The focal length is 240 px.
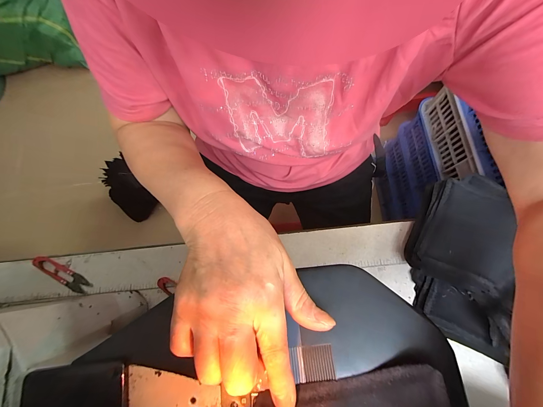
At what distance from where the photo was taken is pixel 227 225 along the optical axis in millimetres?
176

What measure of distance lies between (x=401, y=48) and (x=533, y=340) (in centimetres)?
20.9

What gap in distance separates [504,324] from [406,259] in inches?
4.81

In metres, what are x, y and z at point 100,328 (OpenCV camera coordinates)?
(-0.191, 0.139, 0.266)

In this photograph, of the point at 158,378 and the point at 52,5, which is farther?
the point at 52,5

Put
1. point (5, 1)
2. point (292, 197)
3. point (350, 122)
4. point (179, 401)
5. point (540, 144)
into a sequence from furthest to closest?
1. point (5, 1)
2. point (292, 197)
3. point (350, 122)
4. point (179, 401)
5. point (540, 144)

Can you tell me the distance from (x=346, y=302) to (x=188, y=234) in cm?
13.9

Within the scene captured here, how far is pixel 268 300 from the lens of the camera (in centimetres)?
15.4

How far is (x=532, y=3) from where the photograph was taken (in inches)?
5.23

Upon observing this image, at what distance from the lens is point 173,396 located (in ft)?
0.586

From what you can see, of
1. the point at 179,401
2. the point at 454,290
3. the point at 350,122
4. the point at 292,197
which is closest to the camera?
the point at 179,401

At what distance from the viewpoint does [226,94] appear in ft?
0.855

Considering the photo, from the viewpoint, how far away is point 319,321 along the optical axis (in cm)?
17.1

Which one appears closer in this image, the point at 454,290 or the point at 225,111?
the point at 225,111

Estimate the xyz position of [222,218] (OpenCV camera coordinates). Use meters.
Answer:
(-0.037, 0.011, 0.179)

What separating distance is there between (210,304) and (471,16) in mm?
254

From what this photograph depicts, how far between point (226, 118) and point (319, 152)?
0.128 metres

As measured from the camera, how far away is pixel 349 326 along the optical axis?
0.189 m

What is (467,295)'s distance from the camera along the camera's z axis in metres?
0.321

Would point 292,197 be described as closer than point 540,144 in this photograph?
No

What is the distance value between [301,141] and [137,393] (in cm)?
29.2

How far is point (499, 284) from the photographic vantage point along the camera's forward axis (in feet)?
0.948

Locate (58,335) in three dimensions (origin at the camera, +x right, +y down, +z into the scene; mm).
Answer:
(-201, 124, 224)
